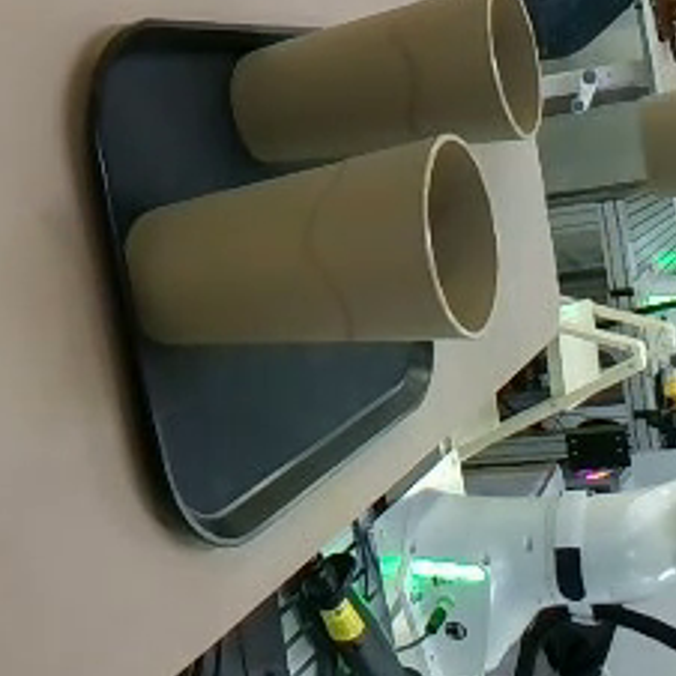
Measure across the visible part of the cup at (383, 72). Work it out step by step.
True size ≈ 16.4 cm
Edge pixels: (230, 89), (536, 57)
Size in the image = sqrt((536 - 230)^2 + (89 - 57)^2) = 308 px
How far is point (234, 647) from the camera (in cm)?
75.8
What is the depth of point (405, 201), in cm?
41.1
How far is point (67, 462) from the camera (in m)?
0.428
